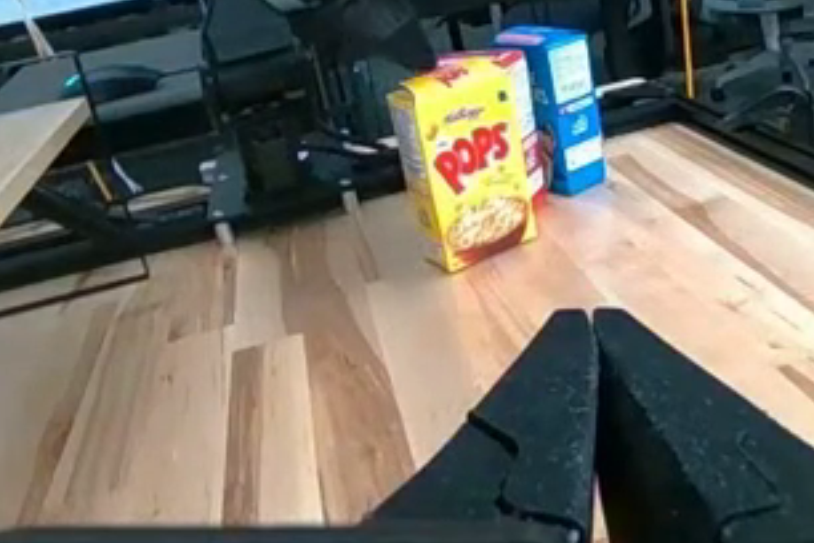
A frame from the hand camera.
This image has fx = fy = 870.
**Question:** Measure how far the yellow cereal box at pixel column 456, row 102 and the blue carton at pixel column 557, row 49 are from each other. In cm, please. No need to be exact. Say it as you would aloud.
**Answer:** Twelve centimetres

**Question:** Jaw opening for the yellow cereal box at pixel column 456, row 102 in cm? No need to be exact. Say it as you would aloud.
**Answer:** Nine centimetres

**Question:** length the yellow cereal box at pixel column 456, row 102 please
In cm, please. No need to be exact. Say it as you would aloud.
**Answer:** Fourteen centimetres

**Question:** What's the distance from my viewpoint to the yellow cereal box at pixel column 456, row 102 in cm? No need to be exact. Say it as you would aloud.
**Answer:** Fifty-seven centimetres

